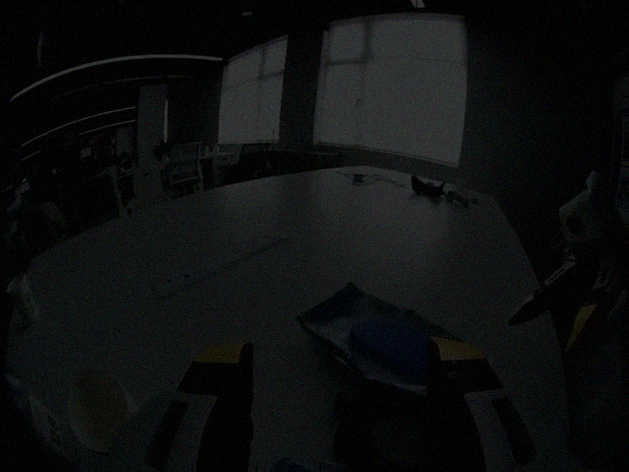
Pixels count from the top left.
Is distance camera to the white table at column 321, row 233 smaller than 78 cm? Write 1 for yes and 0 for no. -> 1
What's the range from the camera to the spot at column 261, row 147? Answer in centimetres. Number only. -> 266.9
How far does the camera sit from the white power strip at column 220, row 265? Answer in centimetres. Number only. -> 38.0
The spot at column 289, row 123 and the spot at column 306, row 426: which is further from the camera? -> spot at column 289, row 123
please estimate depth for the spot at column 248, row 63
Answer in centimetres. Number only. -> 304.0
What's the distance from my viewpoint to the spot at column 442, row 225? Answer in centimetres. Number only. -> 63.4
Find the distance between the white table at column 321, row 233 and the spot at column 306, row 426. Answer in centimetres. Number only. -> 41.1
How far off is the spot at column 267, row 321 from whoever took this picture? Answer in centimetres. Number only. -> 26.9
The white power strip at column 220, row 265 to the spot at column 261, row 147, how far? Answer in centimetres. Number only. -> 261.0
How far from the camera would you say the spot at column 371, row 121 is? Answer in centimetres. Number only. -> 222.5
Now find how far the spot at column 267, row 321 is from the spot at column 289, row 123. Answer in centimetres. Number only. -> 304.2
